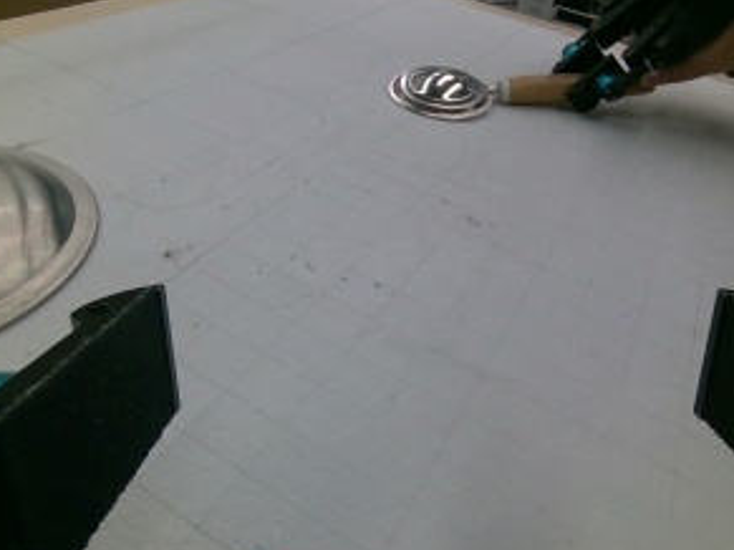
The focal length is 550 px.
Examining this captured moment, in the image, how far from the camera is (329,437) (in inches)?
6.98

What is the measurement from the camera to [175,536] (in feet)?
0.490

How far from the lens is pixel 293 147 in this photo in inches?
12.37

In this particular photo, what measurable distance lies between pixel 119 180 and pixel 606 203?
263 millimetres

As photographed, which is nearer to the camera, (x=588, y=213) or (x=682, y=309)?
(x=682, y=309)

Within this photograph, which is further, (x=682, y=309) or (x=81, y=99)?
(x=81, y=99)

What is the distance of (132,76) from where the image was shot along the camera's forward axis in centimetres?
35.9

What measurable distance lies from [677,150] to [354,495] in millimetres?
347

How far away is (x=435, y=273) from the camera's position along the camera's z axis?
0.246 metres

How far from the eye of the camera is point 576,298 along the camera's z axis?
24.4 cm

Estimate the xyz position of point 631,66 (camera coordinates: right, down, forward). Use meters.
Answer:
(0.182, -0.143, 0.370)

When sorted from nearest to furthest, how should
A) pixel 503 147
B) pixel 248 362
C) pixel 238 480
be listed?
pixel 238 480 < pixel 248 362 < pixel 503 147

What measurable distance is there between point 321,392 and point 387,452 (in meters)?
0.031

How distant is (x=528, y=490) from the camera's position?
0.562 feet

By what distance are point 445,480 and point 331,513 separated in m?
0.037

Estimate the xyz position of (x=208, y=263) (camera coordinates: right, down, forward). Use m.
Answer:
(-0.067, -0.005, 0.233)

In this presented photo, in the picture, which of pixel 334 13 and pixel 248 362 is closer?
pixel 248 362

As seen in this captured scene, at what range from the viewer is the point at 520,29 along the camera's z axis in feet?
1.821

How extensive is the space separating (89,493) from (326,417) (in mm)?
119

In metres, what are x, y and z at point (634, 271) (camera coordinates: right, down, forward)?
(0.132, -0.002, 0.266)

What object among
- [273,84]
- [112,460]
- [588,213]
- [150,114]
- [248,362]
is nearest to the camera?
[112,460]

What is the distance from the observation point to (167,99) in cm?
34.1

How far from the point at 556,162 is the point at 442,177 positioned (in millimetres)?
85
